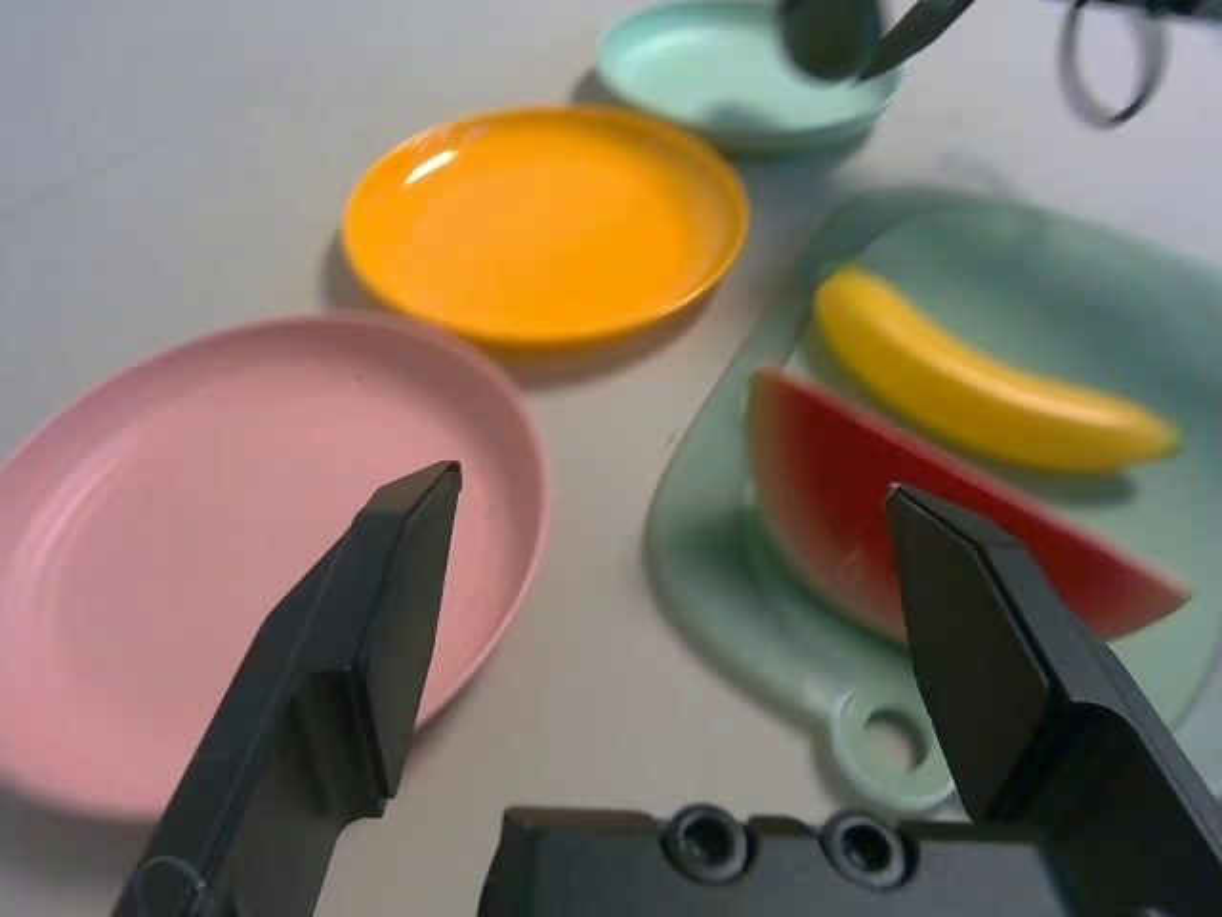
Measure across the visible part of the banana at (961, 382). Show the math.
Real span ≈ 12.1 cm
Opposite edges: (816, 310), (1127, 465)
Span in pixels = sqrt((1127 - 816)^2 + (465 - 310)^2) = 347 px
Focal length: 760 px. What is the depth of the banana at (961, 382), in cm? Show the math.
Distance = focal length * real span / span in pixels = 760 * 12.1 / 347 = 26.5 cm
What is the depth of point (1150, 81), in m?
0.458
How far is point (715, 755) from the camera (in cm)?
20.8
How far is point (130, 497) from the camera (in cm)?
26.2
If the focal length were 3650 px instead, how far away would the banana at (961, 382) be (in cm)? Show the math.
Distance = focal length * real span / span in pixels = 3650 * 12.1 / 347 = 127.3 cm
